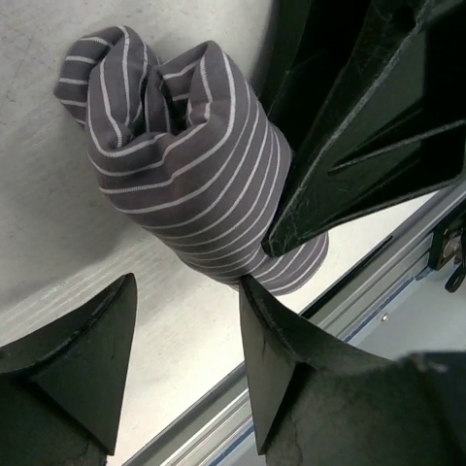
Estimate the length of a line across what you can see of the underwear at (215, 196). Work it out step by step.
Real size: about 12.5 cm
Endpoints: (103, 29), (280, 294)
Size in the image = sqrt((280 - 103)^2 + (294 - 29)^2) = 319 px
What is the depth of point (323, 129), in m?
0.13
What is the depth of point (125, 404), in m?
0.22
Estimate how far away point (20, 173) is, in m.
0.13
